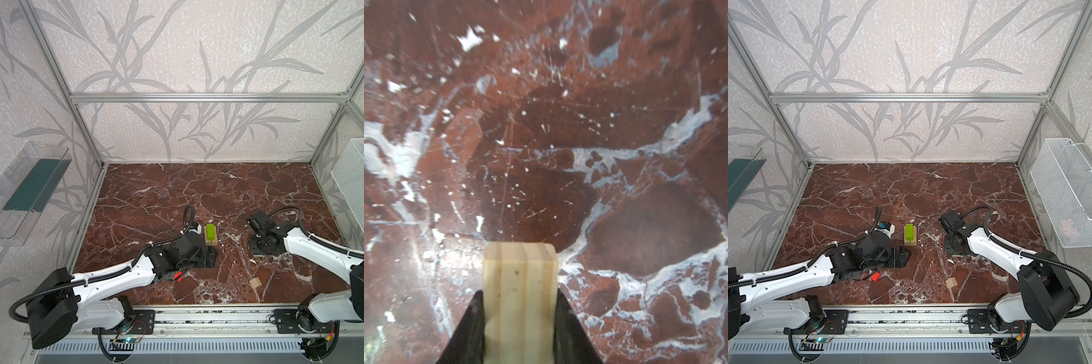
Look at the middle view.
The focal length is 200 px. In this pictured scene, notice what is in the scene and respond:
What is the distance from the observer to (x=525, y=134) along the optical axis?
122mm

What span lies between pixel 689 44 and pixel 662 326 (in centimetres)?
16.8

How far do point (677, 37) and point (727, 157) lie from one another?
0.073 metres

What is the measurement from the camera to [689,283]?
153 mm

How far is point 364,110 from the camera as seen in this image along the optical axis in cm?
10.6

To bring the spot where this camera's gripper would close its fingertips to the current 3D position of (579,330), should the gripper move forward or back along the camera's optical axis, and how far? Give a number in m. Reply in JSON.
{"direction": "back", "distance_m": 0.022}

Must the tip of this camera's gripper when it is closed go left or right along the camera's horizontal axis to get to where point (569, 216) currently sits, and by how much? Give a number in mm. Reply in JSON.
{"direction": "right", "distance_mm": 29}

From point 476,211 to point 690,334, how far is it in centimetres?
16.9

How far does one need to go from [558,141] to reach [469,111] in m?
0.055

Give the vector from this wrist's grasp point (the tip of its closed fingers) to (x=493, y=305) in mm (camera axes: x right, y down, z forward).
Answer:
(-6, -6, -15)

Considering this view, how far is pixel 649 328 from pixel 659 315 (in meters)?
0.011

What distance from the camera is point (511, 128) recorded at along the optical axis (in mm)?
121

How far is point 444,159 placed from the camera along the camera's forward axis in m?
0.117

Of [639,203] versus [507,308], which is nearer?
[507,308]

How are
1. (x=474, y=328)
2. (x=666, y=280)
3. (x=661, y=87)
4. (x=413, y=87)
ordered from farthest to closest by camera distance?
(x=666, y=280) → (x=661, y=87) → (x=413, y=87) → (x=474, y=328)

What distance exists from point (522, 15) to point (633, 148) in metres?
0.095

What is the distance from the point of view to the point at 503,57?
11.4 centimetres

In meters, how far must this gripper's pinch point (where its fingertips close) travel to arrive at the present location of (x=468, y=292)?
0.058

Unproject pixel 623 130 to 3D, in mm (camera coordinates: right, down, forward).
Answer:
(45, -28, 130)

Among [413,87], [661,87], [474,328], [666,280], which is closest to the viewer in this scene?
[474,328]

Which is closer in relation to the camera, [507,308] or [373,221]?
[507,308]

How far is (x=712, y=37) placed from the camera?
0.129m

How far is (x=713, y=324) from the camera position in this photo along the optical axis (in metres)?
0.160

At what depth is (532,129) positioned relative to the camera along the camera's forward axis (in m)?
0.122

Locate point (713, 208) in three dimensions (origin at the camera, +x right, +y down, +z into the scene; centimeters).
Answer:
(10.3, 1.6, 14.6)

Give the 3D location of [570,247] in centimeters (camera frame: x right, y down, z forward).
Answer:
(1.5, 4.0, 13.7)

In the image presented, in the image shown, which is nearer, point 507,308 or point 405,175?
point 507,308
